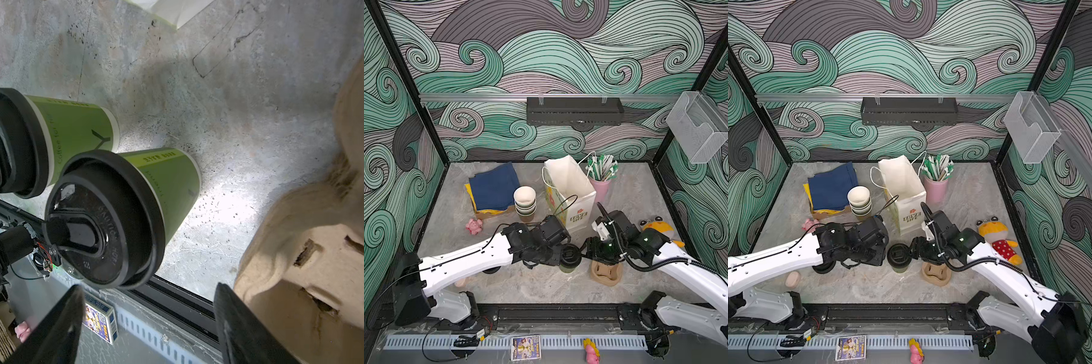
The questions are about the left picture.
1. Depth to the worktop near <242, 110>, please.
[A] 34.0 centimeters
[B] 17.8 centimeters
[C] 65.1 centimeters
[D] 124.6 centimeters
B
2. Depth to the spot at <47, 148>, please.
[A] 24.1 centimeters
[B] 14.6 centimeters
B
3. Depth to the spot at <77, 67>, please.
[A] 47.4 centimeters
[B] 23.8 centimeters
B
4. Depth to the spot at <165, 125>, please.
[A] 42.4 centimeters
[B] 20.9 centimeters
B
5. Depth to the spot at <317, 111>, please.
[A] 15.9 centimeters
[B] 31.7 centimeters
A
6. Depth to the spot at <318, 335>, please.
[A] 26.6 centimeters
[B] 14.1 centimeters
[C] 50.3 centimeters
B
